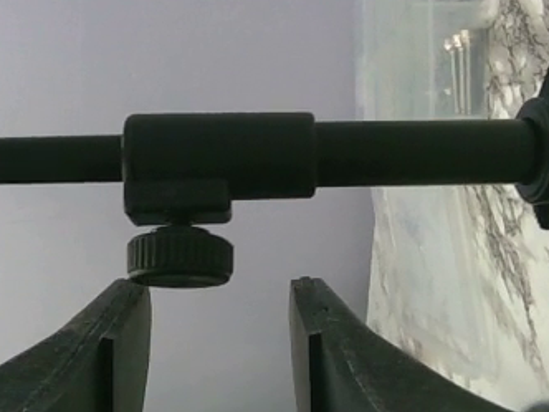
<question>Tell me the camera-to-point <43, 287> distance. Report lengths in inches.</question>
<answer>Point <43, 287> sits about 30.1 inches away.</answer>
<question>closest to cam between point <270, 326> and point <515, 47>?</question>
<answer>Point <515, 47> is the nearer one.</answer>
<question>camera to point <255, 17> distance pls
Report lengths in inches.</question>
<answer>I'd estimate 25.1 inches.</answer>
